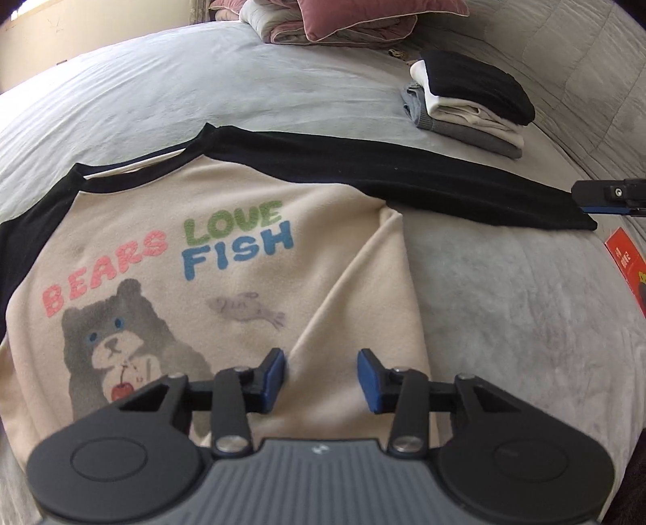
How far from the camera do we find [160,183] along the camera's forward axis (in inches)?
8.94

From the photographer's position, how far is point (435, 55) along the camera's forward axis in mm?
347

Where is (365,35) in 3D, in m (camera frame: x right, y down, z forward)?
(0.130, -0.718, 0.642)

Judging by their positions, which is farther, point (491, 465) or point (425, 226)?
point (425, 226)

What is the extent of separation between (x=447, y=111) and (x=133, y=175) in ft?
1.328

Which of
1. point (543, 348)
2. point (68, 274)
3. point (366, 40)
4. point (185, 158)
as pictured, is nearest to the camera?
point (68, 274)

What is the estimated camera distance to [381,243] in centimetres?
20.4

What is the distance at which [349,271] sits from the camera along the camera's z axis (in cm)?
18.3

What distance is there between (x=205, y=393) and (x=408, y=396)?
64mm

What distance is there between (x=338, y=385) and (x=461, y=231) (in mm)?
191

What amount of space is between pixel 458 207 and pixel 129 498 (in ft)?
1.000

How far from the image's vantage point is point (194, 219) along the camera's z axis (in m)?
0.210

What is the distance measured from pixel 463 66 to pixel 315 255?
0.407 meters

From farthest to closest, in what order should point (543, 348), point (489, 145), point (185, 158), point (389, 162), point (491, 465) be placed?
point (489, 145)
point (389, 162)
point (185, 158)
point (543, 348)
point (491, 465)

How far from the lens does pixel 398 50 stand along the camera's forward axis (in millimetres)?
680

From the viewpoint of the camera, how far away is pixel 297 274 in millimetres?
193

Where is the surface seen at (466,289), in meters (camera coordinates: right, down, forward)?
(0.111, 0.003, 0.211)

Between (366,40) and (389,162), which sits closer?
(389,162)

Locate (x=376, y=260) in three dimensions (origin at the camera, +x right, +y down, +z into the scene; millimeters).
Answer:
(36, -16, 194)

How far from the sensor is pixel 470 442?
57 mm

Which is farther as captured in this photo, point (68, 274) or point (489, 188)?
point (489, 188)

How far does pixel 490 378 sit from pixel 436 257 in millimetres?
103

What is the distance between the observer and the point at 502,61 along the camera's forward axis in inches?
20.52
